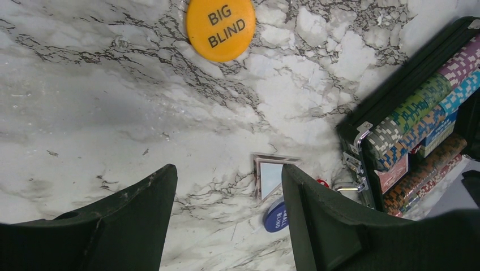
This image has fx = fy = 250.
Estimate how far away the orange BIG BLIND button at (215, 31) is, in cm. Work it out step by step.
True size ≈ 4.8 cm
Edge pixels: (185, 31), (255, 31)
Size in pixels = 255 - 185 = 70 px
Depth = focal length × true size / size in pixels = 250 × 4.8 / 70 = 17.1 cm
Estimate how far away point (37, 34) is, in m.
0.12
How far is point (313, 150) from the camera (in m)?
0.28
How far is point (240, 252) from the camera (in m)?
0.32
